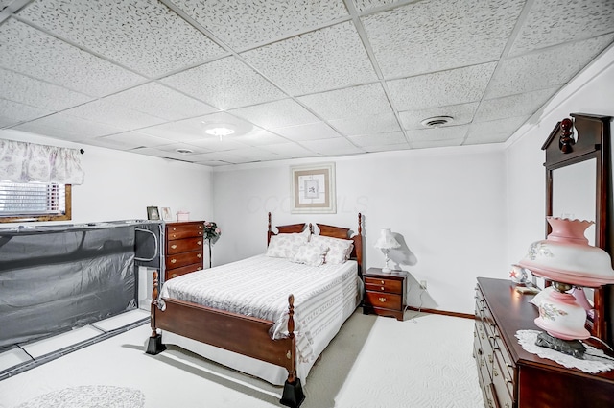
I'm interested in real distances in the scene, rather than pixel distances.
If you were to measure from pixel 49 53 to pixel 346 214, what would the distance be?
3723 mm

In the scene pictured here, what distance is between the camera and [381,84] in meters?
1.84

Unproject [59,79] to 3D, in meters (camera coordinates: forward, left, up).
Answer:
(1.73, 1.57, 0.79)

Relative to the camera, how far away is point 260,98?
206 centimetres

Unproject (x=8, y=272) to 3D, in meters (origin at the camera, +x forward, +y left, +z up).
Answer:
(2.89, 3.17, -0.72)

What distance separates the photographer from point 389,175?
4.15 metres

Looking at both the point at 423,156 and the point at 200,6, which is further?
the point at 423,156

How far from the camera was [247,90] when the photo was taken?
1922 mm

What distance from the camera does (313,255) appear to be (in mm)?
3961

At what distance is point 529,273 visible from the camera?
250 centimetres

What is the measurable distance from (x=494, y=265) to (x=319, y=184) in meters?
2.73

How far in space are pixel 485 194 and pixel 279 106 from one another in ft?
10.0

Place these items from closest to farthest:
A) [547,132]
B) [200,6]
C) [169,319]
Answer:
1. [200,6]
2. [547,132]
3. [169,319]

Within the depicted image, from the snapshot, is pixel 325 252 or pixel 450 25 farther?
pixel 325 252

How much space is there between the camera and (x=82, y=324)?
11.2 feet

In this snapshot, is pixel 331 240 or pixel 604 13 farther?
pixel 331 240

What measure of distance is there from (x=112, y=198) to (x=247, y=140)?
7.20 feet

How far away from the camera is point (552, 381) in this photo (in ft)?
3.88

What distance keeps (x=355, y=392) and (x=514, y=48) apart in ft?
8.47

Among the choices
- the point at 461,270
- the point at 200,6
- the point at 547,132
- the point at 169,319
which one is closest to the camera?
the point at 200,6

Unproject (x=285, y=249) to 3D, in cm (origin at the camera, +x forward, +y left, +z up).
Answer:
(438, 35, -72)

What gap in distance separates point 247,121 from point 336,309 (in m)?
2.28

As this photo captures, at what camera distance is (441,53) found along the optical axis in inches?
57.5
